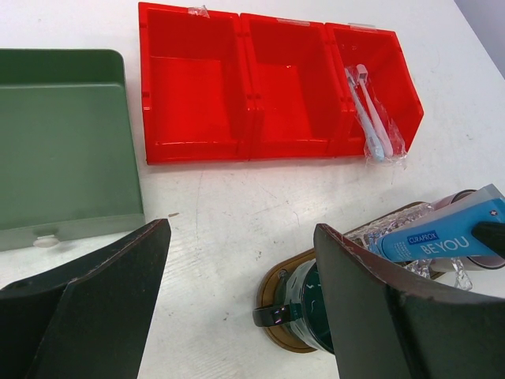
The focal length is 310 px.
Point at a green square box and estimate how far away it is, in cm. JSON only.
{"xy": [69, 175], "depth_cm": 34.5}
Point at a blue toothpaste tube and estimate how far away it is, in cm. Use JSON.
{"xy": [446, 237], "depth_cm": 25.1}
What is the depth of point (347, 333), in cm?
9.6
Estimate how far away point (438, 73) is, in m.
0.575
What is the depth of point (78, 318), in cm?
7.4
